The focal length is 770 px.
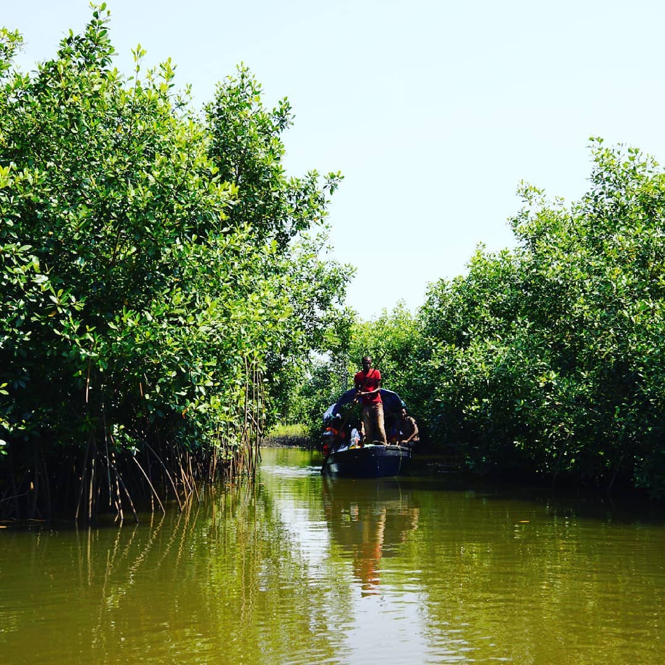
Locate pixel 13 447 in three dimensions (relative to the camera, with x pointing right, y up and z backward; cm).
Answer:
(-427, -154, -1037)

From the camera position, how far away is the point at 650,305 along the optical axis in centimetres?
1289

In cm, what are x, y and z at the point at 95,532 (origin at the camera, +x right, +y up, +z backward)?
(-294, -249, -962)

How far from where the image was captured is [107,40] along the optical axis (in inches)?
424

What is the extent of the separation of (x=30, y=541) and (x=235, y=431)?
7.27 m

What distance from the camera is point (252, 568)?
775 cm

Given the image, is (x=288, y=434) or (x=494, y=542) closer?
(x=494, y=542)

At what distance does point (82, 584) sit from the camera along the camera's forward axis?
692 centimetres

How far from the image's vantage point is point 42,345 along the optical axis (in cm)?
944

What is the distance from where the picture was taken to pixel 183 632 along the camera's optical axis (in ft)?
17.7

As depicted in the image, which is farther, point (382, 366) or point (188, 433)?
point (382, 366)

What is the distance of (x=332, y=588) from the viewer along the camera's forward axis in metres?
6.83

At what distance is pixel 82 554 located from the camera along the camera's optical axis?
8.29 metres

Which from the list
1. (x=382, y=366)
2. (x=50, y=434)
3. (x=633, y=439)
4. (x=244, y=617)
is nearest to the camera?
(x=244, y=617)

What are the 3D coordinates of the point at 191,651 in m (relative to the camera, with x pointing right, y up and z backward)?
(-0.91, -2.05, -4.98)

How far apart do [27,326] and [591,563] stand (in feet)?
23.4

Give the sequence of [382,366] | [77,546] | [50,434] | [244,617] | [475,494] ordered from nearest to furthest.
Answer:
[244,617], [77,546], [50,434], [475,494], [382,366]

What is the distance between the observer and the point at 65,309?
9242mm

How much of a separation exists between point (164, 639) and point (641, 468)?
9.62 m

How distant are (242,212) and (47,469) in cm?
722

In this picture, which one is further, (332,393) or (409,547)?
(332,393)

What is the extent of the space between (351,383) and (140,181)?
2702 centimetres

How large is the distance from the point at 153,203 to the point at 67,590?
4.68 meters
